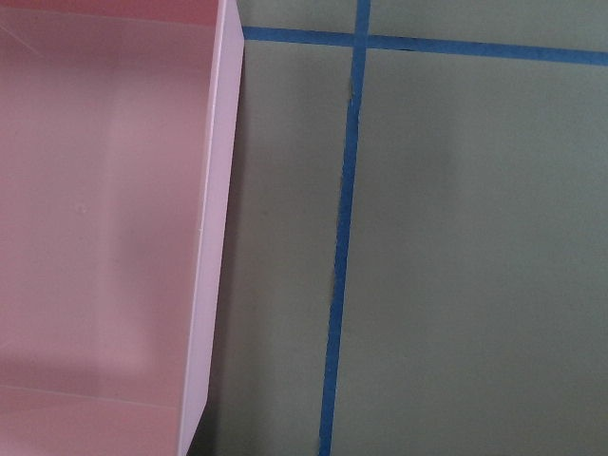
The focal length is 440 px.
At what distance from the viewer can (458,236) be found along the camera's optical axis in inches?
13.64

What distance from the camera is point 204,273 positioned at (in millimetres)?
281

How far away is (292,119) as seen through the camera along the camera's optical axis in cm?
34.7

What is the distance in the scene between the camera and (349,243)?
1.146 ft

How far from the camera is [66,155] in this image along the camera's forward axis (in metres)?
0.352

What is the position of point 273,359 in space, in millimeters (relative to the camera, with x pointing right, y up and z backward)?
(-26, -107, -354)

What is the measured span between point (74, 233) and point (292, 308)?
0.185 metres

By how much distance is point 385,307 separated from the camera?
350 mm

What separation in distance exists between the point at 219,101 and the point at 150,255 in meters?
0.152

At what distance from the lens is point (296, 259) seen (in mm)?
351

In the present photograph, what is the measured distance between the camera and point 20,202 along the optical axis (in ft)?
1.161

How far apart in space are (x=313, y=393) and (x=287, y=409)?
2.5 centimetres

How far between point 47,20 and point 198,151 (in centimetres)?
15.9

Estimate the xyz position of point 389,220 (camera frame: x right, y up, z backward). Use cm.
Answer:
(6.7, 0.5, -34.8)

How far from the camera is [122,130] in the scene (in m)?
0.349

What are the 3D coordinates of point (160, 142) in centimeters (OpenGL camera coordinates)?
(-11.5, 6.7, -34.9)

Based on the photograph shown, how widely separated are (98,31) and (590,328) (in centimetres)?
45.5

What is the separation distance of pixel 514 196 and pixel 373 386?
0.187 metres
